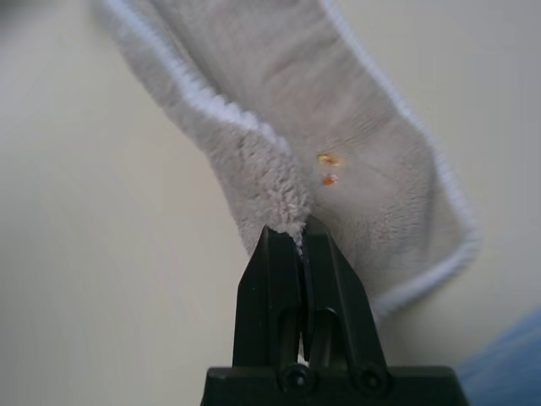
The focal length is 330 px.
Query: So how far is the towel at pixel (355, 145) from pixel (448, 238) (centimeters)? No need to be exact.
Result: 6 centimeters
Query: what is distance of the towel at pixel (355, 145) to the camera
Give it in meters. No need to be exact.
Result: 0.16 meters
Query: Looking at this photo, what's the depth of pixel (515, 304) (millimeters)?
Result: 164 millimeters
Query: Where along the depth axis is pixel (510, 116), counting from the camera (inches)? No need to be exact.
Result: 7 inches
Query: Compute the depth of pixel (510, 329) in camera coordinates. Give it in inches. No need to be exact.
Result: 6 inches
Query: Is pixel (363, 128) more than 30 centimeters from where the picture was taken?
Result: nope
